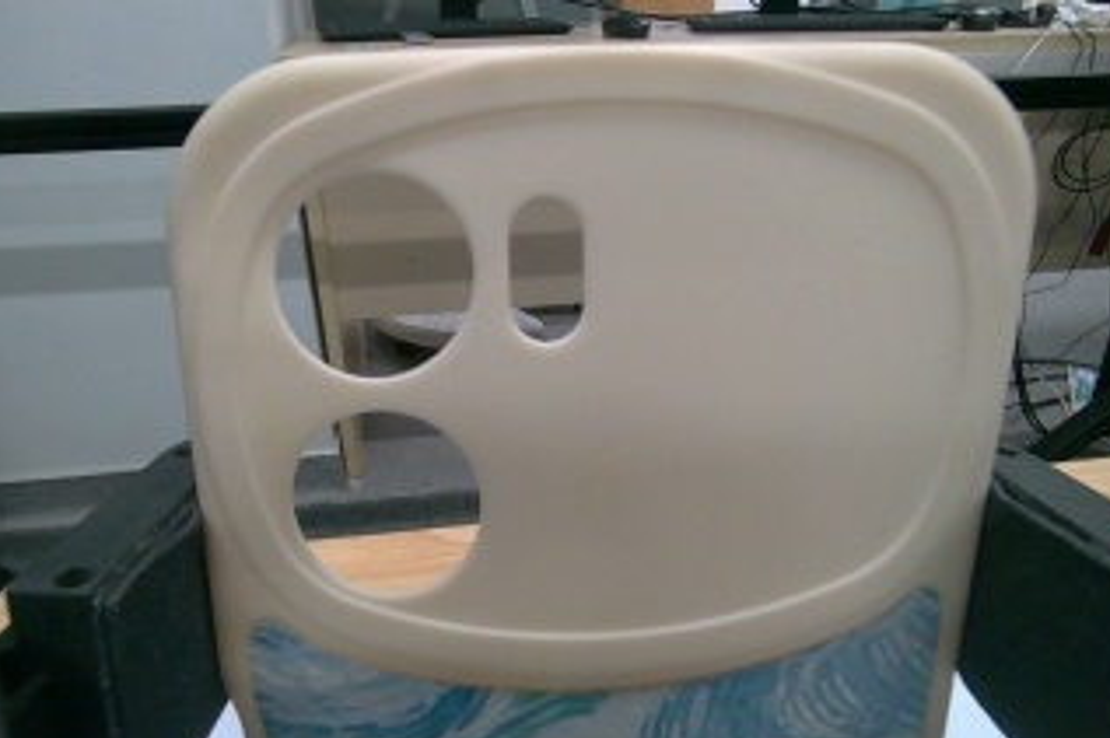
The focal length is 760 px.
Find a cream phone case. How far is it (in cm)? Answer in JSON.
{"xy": [674, 382], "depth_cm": 6.9}
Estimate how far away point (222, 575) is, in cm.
7.7
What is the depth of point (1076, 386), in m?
1.655
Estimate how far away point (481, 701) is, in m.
0.074
